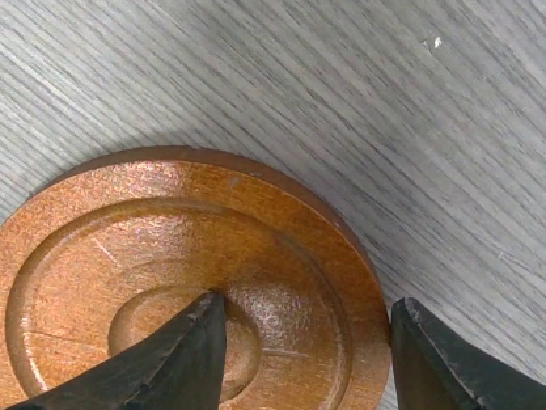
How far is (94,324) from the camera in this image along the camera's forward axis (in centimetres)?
14.8

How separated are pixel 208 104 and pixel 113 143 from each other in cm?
2.5

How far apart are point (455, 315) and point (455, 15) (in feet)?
0.257

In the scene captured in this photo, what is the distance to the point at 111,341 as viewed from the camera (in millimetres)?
151

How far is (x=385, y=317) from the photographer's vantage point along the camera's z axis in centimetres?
14.3

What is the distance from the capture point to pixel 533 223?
141 millimetres

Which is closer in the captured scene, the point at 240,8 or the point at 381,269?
the point at 240,8

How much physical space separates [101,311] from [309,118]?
72 mm

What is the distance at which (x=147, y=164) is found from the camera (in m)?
0.130

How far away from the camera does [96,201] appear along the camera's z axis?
0.133 metres

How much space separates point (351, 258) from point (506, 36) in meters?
0.062

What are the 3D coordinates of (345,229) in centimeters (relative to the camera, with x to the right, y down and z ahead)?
(1.8, 0.6, 13.9)

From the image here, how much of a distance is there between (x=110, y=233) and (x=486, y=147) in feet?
0.303

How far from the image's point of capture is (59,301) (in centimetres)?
14.6

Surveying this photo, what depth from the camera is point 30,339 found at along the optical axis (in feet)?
0.493

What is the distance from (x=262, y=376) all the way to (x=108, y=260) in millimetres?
51

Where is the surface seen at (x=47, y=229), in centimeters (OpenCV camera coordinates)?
(-5.2, 0.6, 13.6)

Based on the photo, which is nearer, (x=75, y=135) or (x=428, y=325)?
(x=428, y=325)

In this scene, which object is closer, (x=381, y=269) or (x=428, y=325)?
(x=428, y=325)

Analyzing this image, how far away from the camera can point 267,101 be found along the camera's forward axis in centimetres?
13.3

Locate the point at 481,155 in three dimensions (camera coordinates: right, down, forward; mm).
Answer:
(51, -12, 135)
